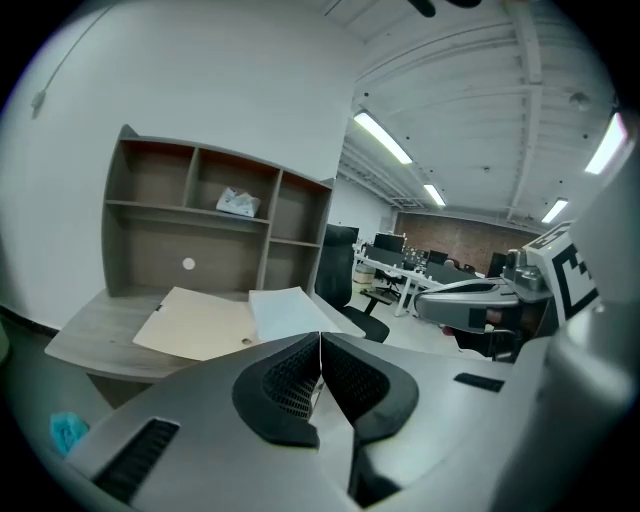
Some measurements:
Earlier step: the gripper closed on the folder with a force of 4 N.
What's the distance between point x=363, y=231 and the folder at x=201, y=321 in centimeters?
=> 456.9 cm.
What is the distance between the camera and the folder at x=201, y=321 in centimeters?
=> 36.1 cm.
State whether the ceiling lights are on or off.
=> The ceiling lights are on.
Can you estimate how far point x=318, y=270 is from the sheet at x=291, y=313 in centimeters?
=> 61.2 cm.
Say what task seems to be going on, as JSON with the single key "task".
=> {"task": "handling the flat folders or sheets on the desk"}
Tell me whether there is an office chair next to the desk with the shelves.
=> Yes, a dark office chair is next to the desk.
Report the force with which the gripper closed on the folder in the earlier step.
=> The gripper closed on the folder with a force of 4 N.
